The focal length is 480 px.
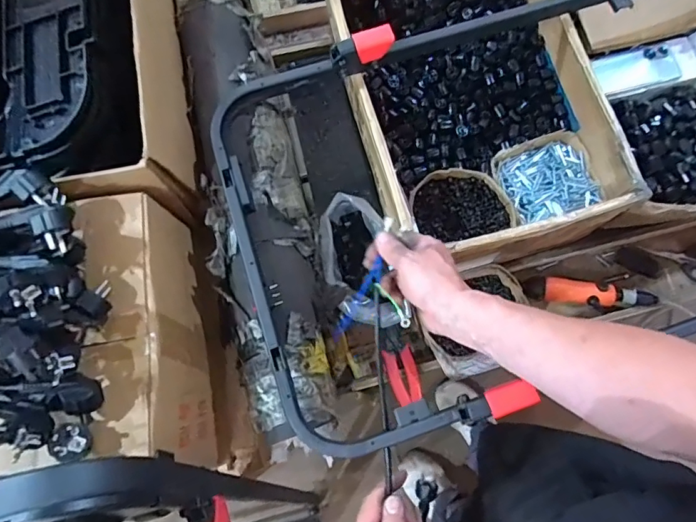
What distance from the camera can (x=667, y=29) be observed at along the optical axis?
808mm

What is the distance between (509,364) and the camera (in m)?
0.47

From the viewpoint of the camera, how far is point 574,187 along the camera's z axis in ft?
2.42

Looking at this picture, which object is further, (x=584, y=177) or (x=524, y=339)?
(x=584, y=177)

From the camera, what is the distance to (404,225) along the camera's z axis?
2.078 feet

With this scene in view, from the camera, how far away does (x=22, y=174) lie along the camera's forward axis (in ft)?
1.70

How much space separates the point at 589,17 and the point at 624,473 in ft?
2.33

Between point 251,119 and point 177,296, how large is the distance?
0.26 m

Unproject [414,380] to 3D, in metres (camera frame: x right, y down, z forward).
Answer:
(0.107, 0.187, 0.755)

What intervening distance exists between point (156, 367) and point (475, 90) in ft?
2.12

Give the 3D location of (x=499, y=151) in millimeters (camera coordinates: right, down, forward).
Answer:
(250, -181, 766)

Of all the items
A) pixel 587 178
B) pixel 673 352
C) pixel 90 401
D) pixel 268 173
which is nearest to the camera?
pixel 673 352

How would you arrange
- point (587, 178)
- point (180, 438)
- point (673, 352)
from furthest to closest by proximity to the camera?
point (587, 178) → point (180, 438) → point (673, 352)

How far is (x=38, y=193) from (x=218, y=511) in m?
0.41

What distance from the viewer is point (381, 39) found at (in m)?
0.63

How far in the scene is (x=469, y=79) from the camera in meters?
0.80

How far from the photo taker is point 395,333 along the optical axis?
2.586 feet

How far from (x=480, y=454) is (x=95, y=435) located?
0.79 meters

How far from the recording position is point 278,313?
60.0cm

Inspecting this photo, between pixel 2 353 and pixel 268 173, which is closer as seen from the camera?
pixel 2 353

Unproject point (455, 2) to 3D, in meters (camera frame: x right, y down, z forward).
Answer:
(0.192, -0.456, 0.817)

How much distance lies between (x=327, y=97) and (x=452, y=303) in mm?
552
